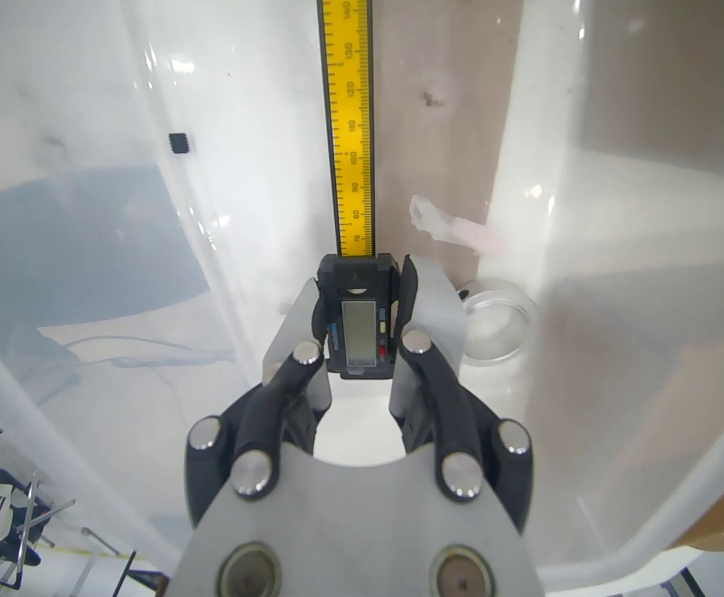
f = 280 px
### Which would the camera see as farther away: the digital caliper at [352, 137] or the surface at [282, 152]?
surface at [282, 152]

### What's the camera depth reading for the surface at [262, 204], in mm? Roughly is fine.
128

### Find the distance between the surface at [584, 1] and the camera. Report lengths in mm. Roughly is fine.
85

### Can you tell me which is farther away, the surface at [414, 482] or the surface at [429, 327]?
surface at [429, 327]

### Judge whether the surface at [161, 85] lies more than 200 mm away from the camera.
no

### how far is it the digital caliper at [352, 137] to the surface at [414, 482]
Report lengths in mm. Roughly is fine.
101

